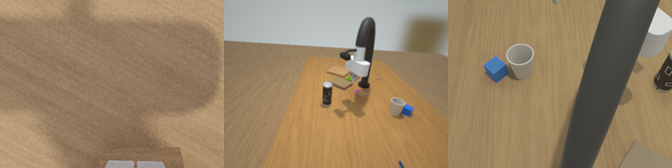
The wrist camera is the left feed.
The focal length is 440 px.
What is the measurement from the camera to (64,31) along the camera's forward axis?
0.960ft

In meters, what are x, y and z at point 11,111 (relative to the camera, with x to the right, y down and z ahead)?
(-0.069, 0.019, 0.310)

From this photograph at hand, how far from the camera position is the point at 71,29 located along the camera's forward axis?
0.957ft

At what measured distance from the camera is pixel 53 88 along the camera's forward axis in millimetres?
303

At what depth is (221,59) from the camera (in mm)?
291

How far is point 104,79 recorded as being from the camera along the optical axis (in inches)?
11.80

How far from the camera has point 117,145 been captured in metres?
0.31

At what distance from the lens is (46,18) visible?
291 millimetres

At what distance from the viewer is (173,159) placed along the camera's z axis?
291 mm

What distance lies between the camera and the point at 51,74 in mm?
301
